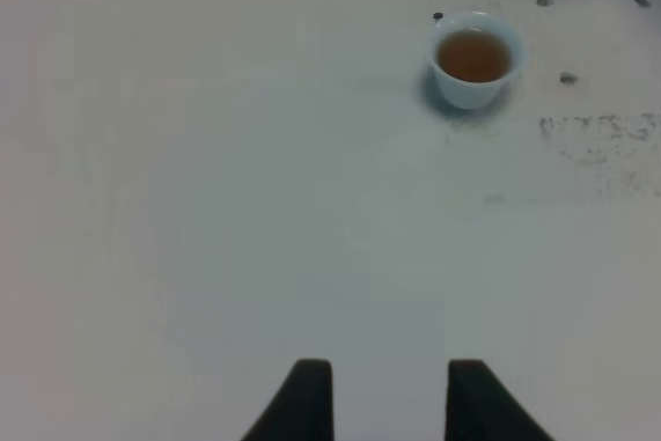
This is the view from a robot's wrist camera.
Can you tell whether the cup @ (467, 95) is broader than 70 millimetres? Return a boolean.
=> False
